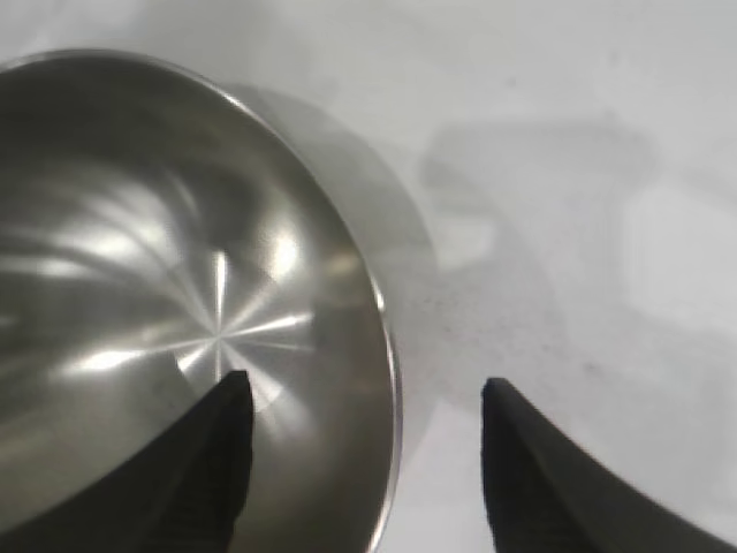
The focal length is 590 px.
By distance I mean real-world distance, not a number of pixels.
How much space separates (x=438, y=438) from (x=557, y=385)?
0.199ft

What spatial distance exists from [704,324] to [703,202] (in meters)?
0.05

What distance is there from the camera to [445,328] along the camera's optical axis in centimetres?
27.6

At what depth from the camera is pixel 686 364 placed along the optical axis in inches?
9.87

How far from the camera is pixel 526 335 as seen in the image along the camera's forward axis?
0.27m

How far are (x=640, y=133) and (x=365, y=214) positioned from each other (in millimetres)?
125

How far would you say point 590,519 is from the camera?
2.93 inches

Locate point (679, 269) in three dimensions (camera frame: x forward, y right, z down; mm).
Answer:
(250, 129, 2)

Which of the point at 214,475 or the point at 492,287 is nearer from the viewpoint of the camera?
the point at 214,475

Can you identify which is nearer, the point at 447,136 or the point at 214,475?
the point at 214,475

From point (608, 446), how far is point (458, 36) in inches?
7.64

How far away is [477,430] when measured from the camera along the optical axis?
0.27 meters

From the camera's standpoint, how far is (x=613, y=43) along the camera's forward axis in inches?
9.96

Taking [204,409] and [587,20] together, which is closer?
[204,409]

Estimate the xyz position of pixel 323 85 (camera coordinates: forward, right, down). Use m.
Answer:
(0.286, -0.024, -0.086)

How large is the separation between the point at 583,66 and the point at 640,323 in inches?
4.46

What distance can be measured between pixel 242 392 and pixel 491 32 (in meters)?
0.22

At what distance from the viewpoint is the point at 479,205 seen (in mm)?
270

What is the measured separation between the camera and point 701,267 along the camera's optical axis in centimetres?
24.8

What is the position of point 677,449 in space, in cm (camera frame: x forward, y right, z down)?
(25.2, 12.9, 7.9)

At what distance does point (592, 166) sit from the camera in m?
0.26
